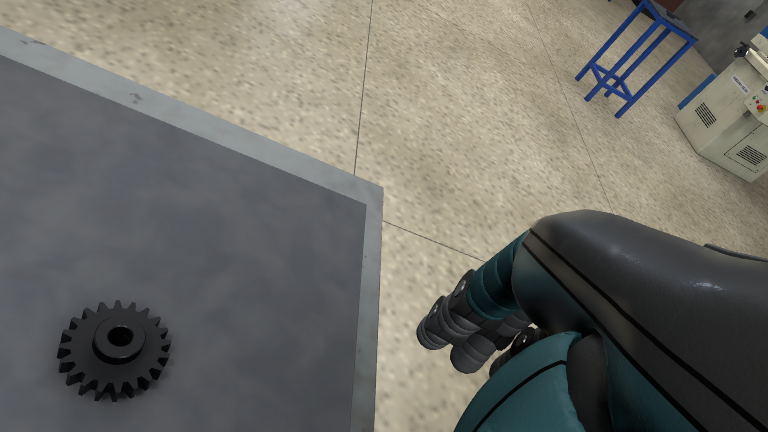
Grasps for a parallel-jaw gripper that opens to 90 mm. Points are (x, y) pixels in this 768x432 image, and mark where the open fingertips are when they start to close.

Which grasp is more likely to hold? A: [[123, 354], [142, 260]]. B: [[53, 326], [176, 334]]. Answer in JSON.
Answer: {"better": "B", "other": "finger_hits_object"}

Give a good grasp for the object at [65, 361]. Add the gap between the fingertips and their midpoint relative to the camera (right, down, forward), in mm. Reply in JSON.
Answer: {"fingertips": [[47, 336], [177, 362]], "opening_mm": 90, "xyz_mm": [-199, 99, 397]}

